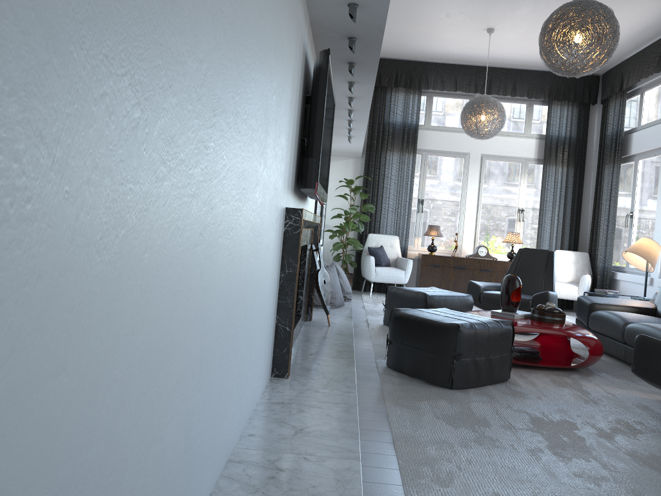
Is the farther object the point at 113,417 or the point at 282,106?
the point at 282,106

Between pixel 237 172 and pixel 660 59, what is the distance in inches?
257

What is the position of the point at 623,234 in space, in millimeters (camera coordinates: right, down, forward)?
(3726, 115, 7263)

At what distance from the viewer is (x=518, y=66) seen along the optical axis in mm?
7915

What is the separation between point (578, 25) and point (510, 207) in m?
4.68

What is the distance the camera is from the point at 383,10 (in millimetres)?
2698

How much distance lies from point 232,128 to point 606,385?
3.21m

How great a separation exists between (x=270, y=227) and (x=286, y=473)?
2.83ft

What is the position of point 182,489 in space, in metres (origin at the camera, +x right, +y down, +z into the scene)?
(-0.30, 0.53, 1.15)

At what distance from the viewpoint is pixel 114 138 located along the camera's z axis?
2.23ft

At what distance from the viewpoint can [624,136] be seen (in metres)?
7.35

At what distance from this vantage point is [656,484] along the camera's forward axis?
83.1 inches

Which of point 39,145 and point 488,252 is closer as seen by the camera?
point 39,145

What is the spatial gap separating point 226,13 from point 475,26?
19.8 feet

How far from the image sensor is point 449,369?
10.5 feet

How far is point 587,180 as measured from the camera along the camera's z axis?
809 centimetres

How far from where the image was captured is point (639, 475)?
2.18 meters

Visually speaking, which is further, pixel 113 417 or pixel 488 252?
pixel 488 252

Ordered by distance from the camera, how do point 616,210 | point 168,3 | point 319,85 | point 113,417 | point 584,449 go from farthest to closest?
point 616,210 > point 319,85 > point 584,449 > point 168,3 > point 113,417

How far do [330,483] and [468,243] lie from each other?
6.88m

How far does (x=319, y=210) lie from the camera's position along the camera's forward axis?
16.9 ft

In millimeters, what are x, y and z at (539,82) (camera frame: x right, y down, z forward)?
(2904, -1975, 7954)

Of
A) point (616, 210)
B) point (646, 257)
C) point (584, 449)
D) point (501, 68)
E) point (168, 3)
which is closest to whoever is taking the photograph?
point (168, 3)
